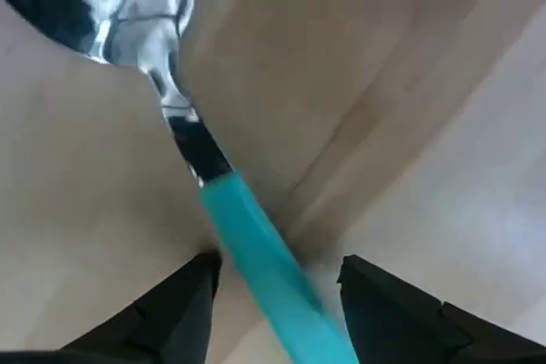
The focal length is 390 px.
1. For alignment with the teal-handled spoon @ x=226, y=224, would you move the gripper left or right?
left
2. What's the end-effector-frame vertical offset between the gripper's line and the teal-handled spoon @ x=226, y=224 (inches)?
up by 0.7
